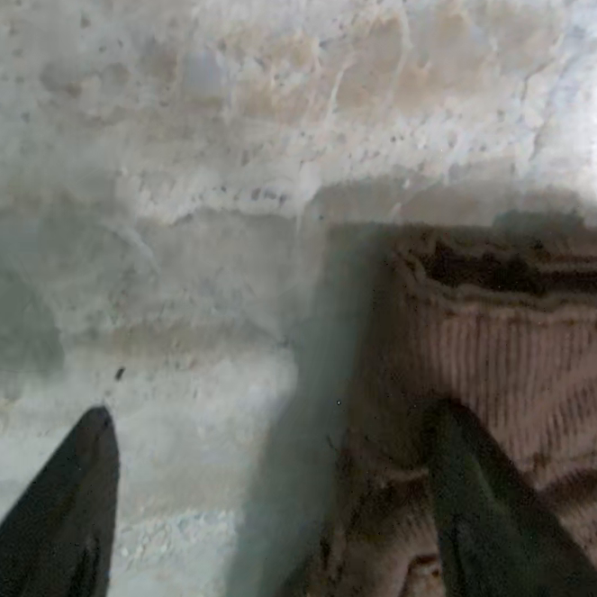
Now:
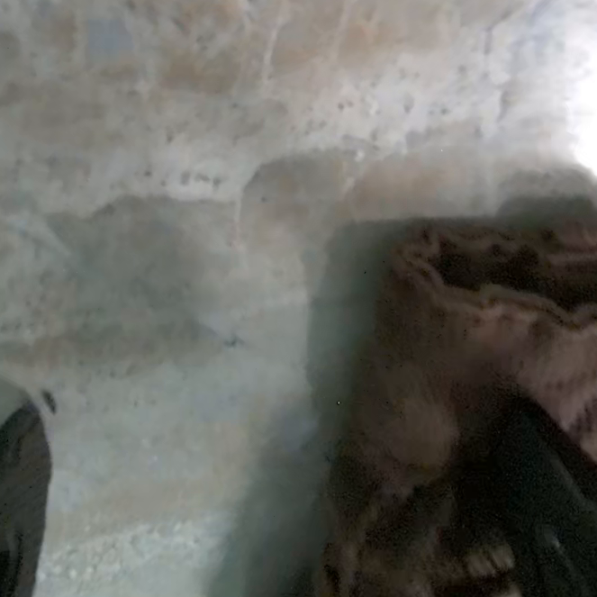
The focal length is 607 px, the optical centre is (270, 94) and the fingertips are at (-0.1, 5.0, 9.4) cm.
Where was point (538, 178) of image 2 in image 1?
[566, 212]
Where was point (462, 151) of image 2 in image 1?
[498, 184]
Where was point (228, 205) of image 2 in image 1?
[290, 220]
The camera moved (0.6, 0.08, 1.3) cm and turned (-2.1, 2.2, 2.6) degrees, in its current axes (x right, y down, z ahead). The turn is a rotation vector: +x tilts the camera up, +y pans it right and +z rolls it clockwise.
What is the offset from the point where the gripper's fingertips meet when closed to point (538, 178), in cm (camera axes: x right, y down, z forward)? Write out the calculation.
Match in image 1: (566, 212)
Lens distortion: small
Corrected for the turn = (566, 212) rotated by (2.1, -2.2, -2.6) degrees = (540, 175)
Parallax in y = 175 - 178 = -3 px, too small to triangulate
Depth ≈ 8.7 cm
Right of the camera = (x - centre x) * depth / focal length = (538 - 270) * 8.7 / 607 = 3.8 cm
Down from the camera = (y - centre y) * depth / focal length = (178 - 94) * 8.7 / 607 = 1.2 cm
From the fingertips = (right, down, depth) - fingertips = (3.8, 1.2, 8.7) - (-0.1, 5.0, 9.4) = (3.9, -3.8, -0.7) cm
If I closed now, would that point be between the fingertips? no
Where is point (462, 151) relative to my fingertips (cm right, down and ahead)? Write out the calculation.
Match in image 1: (498, 184)
Lens distortion: small
Corrected for the turn = (498, 184) rotated by (2.1, -2.2, -2.6) degrees = (474, 151)
Parallax in x = 474 - 462 = 12 px
Pixels from centre = 474 - 270 = 204 px
Depth = (focal length * move right - pixels from centre * move ahead) / parallax = (607 * 0.6 - 204 * 1.3) / 12 = (364.2 - 265.2) / 12 = 99 / 12 = 8.2 cm
Right of the camera = (x - centre x) * depth / focal length = (462 - 270) * 8.2 / 607 = 2.6 cm
Down from the camera = (y - centre y) * depth / focal length = (151 - 94) * 8.2 / 607 = 0.8 cm
From the fingertips = (right, down, depth) - fingertips = (2.6, 0.8, 8.2) - (-0.1, 5.0, 9.4) = (2.7, -4.2, -1.2) cm
If I closed now, would that point be between the fingertips? no
